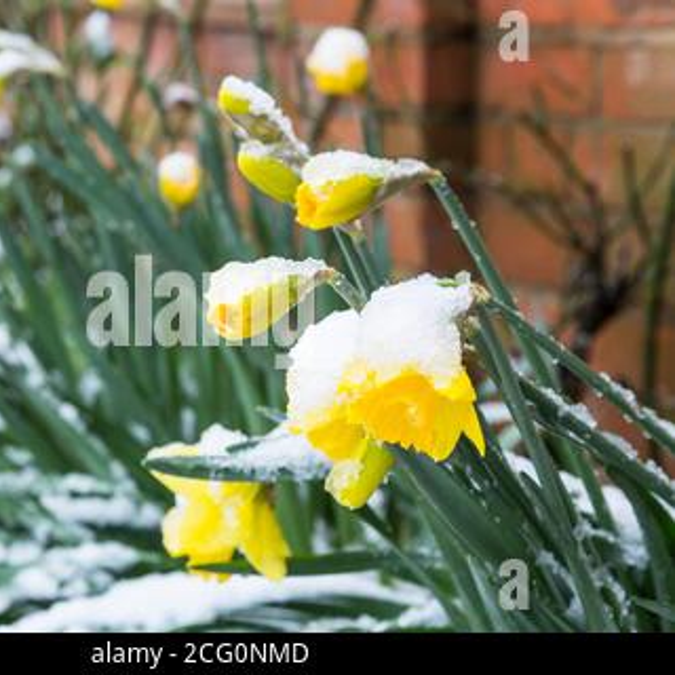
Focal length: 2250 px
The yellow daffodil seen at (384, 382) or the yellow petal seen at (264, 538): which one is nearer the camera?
The yellow daffodil
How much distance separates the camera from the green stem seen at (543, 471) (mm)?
877 millimeters
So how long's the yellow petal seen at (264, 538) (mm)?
36 millimeters
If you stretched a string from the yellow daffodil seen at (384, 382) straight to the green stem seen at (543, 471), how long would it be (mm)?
128 millimeters
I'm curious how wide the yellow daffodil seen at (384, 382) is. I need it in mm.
82 millimeters
